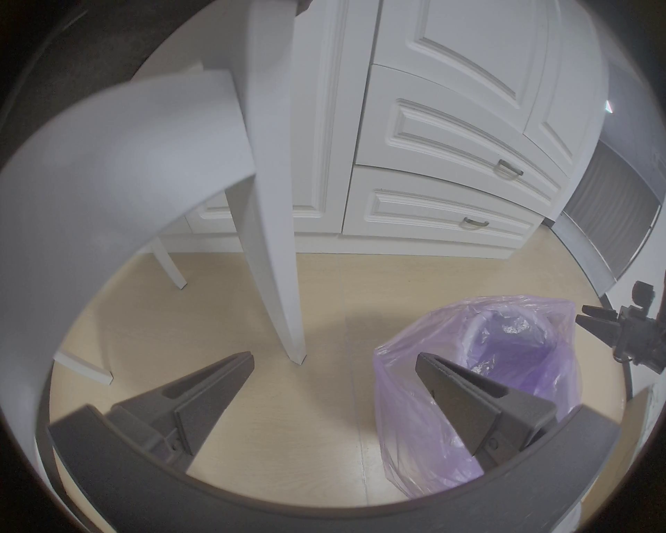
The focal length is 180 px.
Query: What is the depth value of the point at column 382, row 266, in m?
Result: 0.514 m
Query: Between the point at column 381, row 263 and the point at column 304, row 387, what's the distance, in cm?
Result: 38.1 cm
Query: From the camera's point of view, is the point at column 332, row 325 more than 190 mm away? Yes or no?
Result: yes
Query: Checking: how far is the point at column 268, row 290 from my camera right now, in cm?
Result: 12.8 cm
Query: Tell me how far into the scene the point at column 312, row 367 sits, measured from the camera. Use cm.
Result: 32.3 cm
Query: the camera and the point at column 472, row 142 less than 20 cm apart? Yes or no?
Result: no
